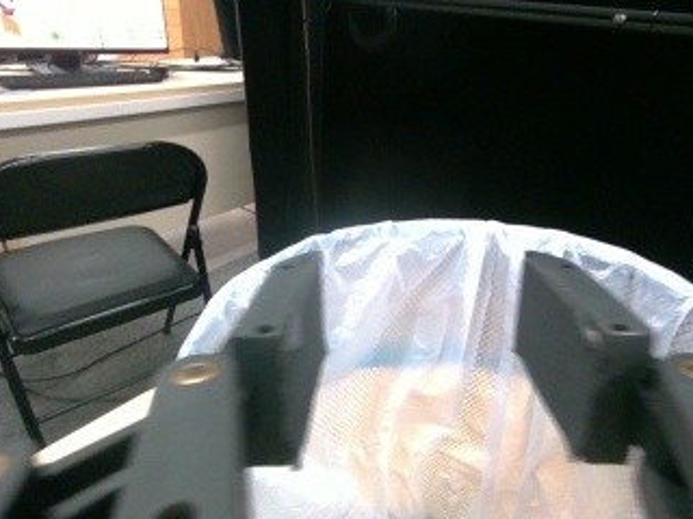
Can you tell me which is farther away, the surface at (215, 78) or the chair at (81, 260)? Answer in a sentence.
Between the surface at (215, 78) and the chair at (81, 260), the object deeper in the scene is the surface at (215, 78).
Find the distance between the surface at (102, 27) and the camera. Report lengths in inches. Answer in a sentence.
Along the camera's viewing axis, the surface at (102, 27) is 64.6 in out.
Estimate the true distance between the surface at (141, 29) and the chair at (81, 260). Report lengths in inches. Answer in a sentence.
The estimated distance from the chair at (81, 260) to the surface at (141, 29) is 39.8 in.
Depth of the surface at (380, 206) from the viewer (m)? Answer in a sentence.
The surface at (380, 206) sits 1.714 m from the camera.
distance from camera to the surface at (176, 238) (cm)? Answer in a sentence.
The surface at (176, 238) is at a depth of 168.6 cm.
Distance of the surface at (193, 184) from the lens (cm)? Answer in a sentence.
The estimated depth of the surface at (193, 184) from the camera is 108.1 cm.
